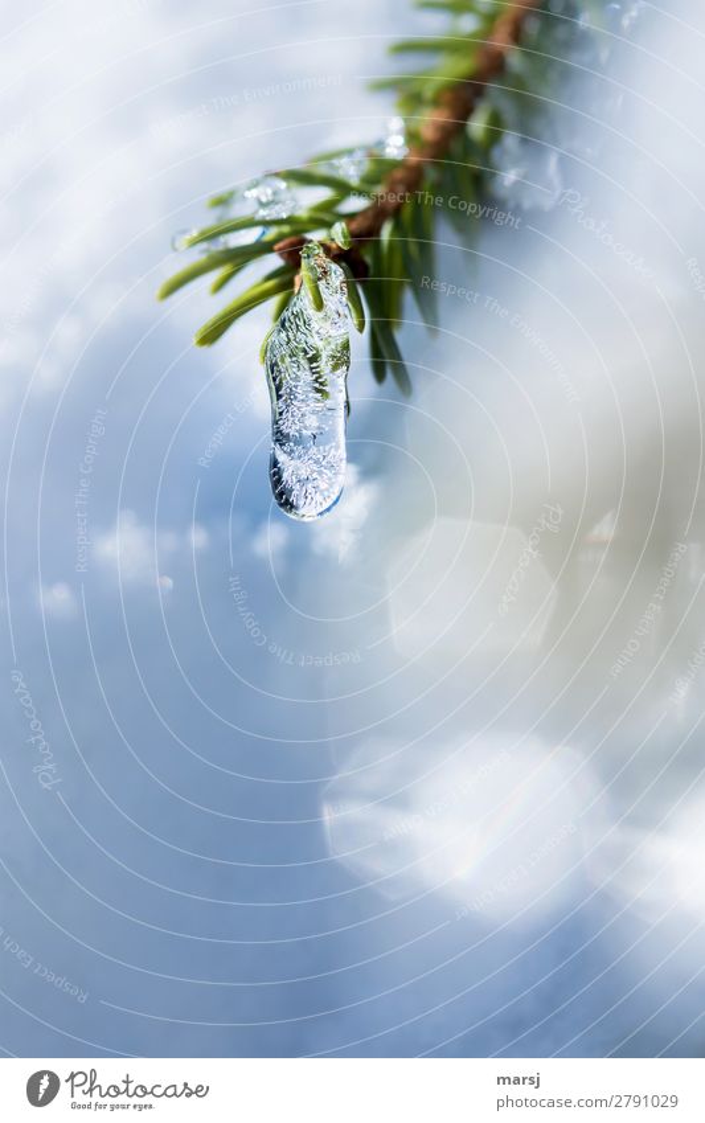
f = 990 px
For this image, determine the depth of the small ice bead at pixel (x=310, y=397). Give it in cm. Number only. 10.2
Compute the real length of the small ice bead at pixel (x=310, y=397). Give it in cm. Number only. 2.8
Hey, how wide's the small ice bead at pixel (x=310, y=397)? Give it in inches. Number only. 0.3
